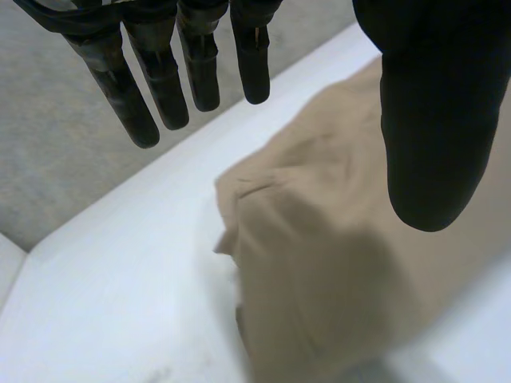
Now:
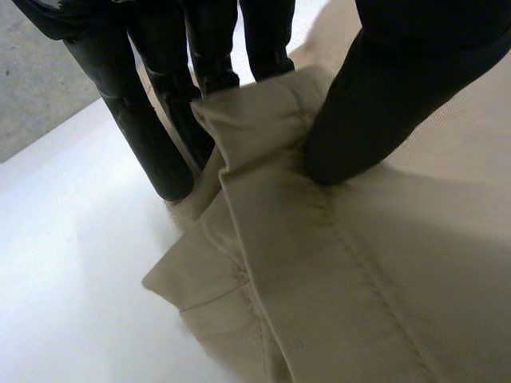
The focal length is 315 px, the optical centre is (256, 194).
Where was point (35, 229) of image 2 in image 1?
[149, 228]
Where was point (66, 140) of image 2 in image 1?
[163, 171]
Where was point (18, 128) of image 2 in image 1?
[131, 161]
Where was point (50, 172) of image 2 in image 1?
[155, 193]
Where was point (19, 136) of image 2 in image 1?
[131, 166]
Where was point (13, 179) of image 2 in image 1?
[129, 197]
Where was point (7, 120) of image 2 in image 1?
[126, 155]
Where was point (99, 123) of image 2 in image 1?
[186, 159]
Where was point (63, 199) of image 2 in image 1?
[165, 211]
